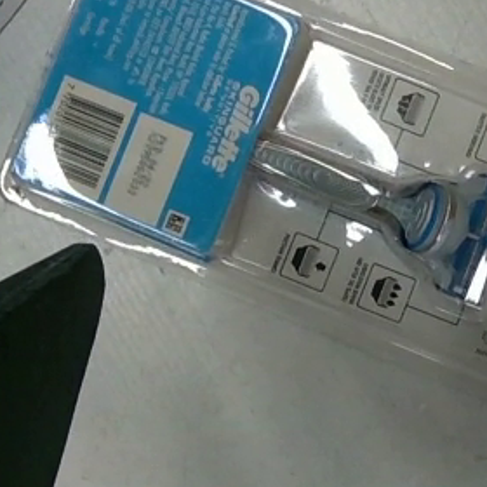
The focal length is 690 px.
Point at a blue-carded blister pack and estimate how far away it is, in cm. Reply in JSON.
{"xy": [225, 129], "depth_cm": 21.6}
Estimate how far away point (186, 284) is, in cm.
23.5
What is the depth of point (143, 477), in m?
0.23
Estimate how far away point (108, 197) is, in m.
0.21
